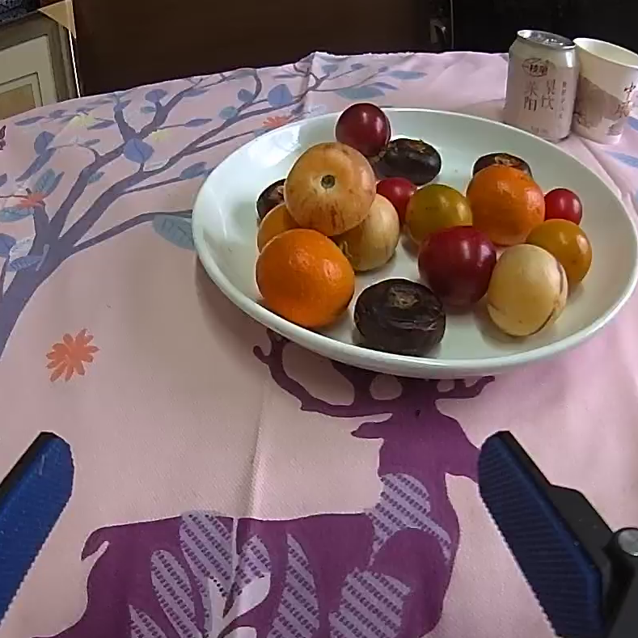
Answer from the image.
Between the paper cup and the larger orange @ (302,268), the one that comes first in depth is the larger orange.
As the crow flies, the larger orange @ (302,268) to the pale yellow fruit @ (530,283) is 3.9 inches.
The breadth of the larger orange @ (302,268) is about 1.7 inches.
